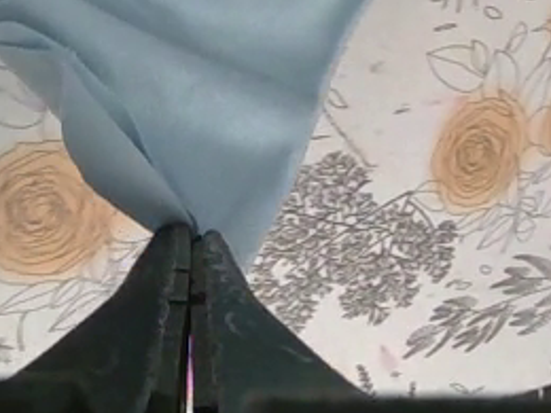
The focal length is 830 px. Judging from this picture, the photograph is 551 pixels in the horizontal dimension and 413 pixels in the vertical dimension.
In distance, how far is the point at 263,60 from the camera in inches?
5.59

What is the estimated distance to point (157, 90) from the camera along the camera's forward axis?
0.136 m

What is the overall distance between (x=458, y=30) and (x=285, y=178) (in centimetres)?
13.1

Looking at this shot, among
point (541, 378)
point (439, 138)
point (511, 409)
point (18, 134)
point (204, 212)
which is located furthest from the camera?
point (541, 378)

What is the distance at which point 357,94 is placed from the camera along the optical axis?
0.249 meters

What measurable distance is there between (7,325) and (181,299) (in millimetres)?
129

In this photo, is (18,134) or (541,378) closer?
(18,134)

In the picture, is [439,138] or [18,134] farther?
[439,138]

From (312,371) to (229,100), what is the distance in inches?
2.59

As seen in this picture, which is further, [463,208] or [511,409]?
[463,208]

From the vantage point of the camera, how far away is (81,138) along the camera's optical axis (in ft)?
0.440

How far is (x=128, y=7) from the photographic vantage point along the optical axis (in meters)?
0.132

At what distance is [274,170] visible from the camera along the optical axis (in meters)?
0.149

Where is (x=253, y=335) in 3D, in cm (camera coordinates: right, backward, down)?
(-0.3, -9.5, 1.5)

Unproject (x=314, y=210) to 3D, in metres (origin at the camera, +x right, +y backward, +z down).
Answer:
(0.012, -0.258, 0.001)

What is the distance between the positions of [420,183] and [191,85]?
0.150 m

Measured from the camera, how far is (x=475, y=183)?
0.944 ft

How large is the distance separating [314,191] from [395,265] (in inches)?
1.84

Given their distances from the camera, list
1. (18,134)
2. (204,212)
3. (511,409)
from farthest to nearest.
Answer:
(18,134) → (204,212) → (511,409)

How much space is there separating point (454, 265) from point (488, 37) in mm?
81

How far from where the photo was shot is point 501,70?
27.4cm

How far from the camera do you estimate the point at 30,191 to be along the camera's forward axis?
20.9 centimetres

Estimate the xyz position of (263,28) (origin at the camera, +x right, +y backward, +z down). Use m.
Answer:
(-0.002, -0.140, -0.030)
